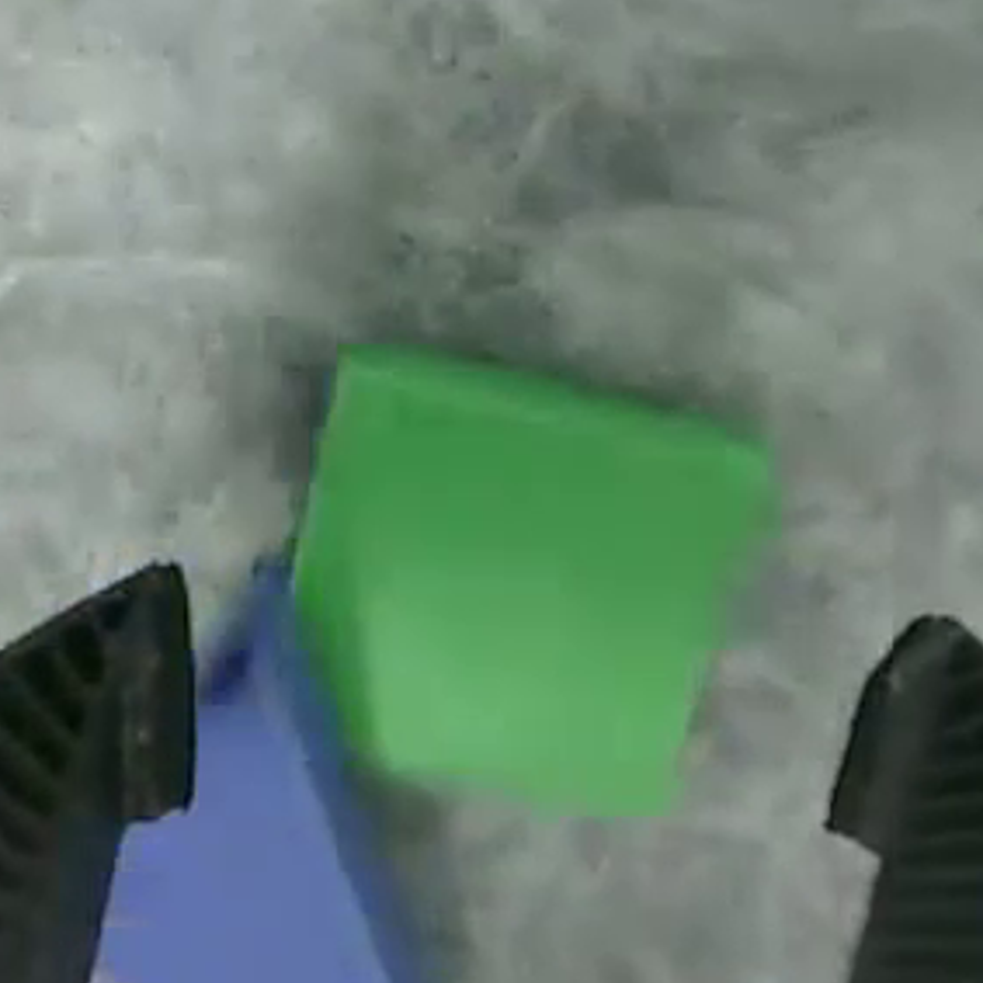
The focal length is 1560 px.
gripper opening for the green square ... 4 cm
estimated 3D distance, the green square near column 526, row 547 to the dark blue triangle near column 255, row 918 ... 4 cm
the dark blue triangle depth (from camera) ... 14 cm
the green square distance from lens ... 13 cm
